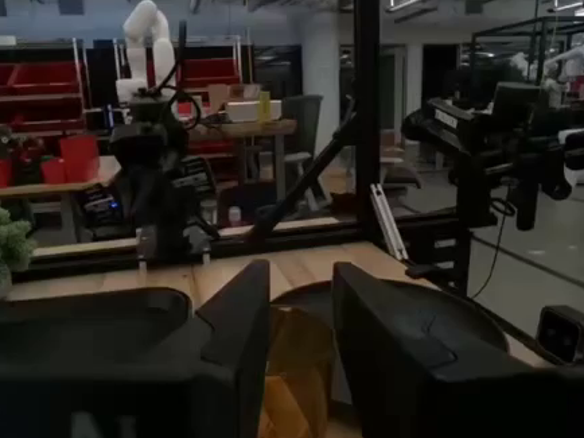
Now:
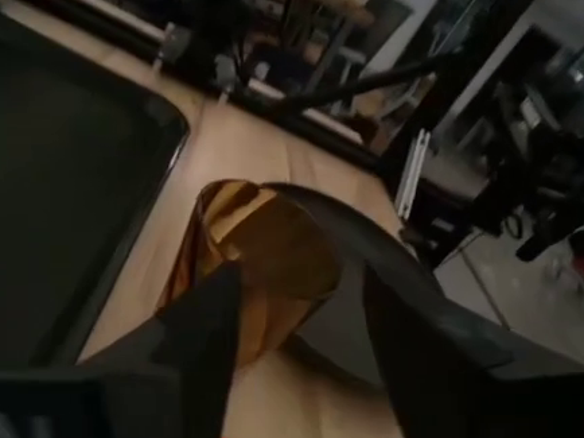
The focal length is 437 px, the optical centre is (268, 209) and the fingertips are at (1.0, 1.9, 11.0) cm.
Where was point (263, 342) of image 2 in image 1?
[314, 421]
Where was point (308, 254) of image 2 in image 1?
[311, 331]
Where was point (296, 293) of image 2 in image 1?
[307, 364]
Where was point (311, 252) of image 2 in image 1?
[315, 332]
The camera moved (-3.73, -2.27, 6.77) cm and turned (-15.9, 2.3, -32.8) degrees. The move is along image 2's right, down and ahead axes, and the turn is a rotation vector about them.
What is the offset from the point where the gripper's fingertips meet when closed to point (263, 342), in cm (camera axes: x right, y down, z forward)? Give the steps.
Same point in image 1: (314, 421)
Lens distortion: small
With the camera's turn undone = (314, 421) rotated by (15.9, -2.3, 32.8) degrees = (214, 279)
Disparity in y = 279 - 342 = -63 px
Pixels from centre = 279 - 209 = 70 px
Depth = (focal length * move down - pixels from centre * move ahead) / disparity = (437 * (-2.27) - 70 * 6.77) / (-63) = (-991.99 - 473.9) / (-63) = -1465.89 / (-63) = 23.3 cm
Right of the camera = (x - centre x) * depth / focal length = (263 - 268) * 23.3 / 437 = -0.3 cm
Down from the camera = (y - centre y) * depth / focal length = (342 - 209) * 23.3 / 437 = 7.1 cm
Offset = (right, down, depth) - fingertips = (-0.3, 7.1, 23.3) - (1.0, 1.9, 11.0) = (-1.3, 5.2, 12.3) cm
Between the fingers? no
